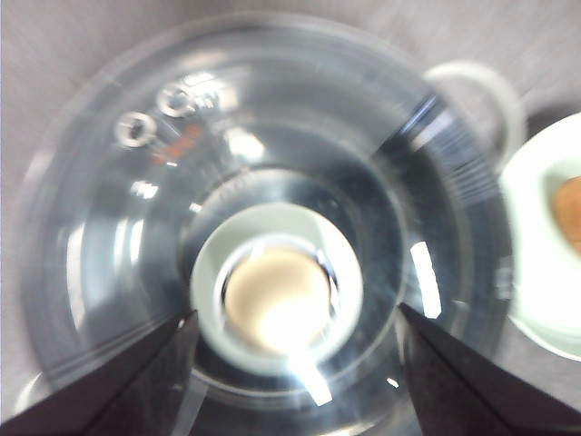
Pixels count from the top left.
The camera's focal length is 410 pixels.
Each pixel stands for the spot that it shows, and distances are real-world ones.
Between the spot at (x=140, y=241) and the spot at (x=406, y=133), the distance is 18 cm.
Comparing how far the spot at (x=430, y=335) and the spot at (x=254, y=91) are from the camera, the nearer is the spot at (x=430, y=335).
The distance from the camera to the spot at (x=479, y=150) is 21 cm.
